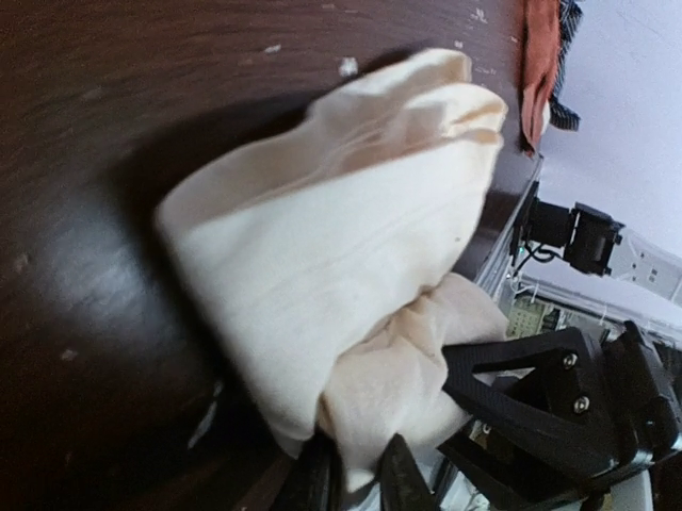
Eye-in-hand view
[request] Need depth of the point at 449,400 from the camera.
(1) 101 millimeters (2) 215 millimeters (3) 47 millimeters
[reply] 1
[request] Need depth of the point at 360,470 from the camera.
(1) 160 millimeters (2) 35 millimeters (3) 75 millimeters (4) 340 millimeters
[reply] 3
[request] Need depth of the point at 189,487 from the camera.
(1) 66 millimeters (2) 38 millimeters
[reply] 1
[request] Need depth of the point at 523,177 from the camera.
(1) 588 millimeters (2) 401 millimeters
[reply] 2
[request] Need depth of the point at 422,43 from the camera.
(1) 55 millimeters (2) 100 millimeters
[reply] 2
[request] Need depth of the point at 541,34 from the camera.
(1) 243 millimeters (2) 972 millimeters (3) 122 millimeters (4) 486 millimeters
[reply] 1
